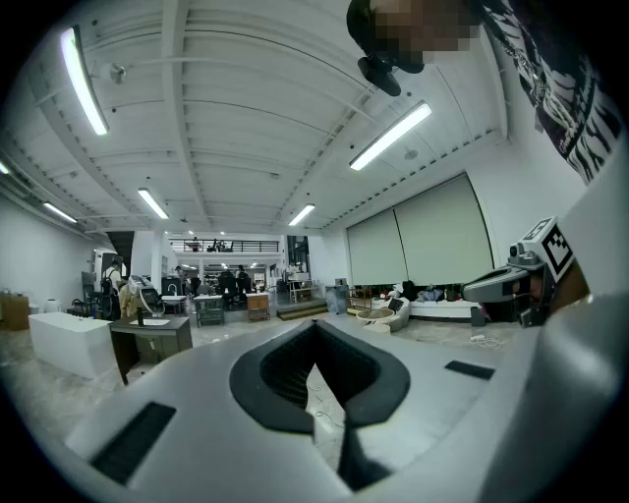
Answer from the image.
Query: Compute the depth of the point at column 337, row 121 in camera coordinates. Use feet.
Result: Approx. 4.8 feet.
Query: From this vantage point, how far off is the point at column 340, row 123 in feet?
Result: Approx. 4.9 feet.
Query: Report the depth value at the point at column 381, row 261. Use feet.
Result: Approx. 12.1 feet.
Query: Identify whichever of the point at column 357, row 192 and the point at column 300, row 167 lies farther from the camera.
Result: The point at column 357, row 192.
Query: Which of the point at column 345, row 266 and the point at column 408, row 334 is the camera farther from?
Result: The point at column 345, row 266.
Query: Report the point-to-point distance between the point at column 357, row 192 and the point at column 300, row 167. Use feet.
Result: Approx. 5.1 feet.
